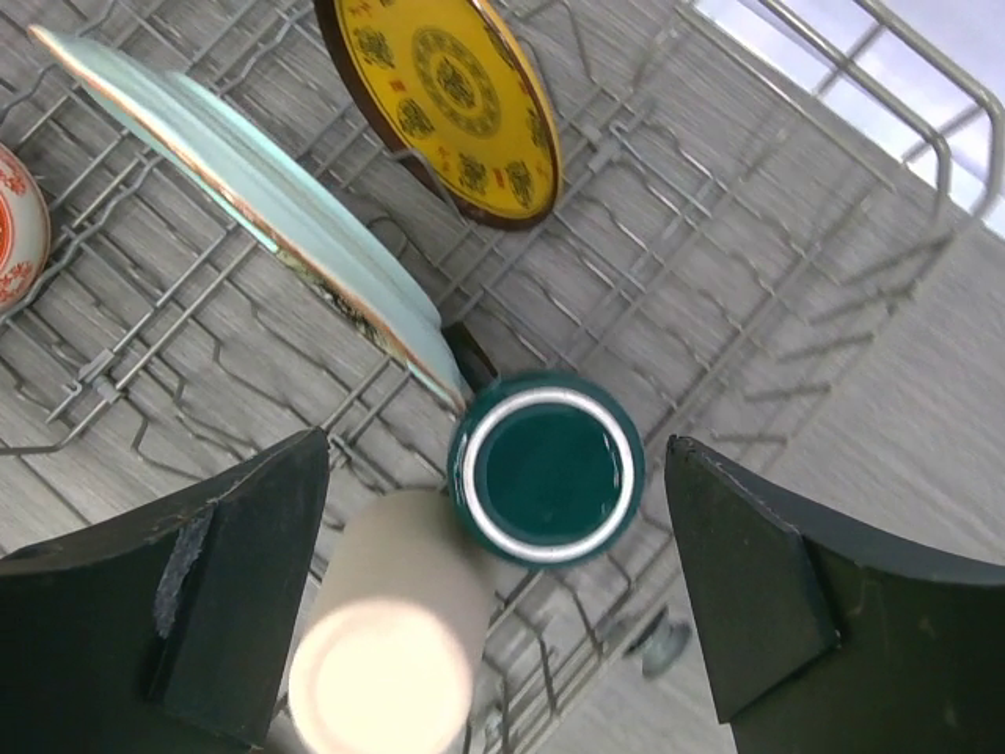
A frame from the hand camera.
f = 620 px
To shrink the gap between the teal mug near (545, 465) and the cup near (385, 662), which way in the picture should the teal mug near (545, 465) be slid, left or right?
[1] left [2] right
[1]
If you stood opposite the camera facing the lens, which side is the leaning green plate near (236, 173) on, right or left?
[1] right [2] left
[1]
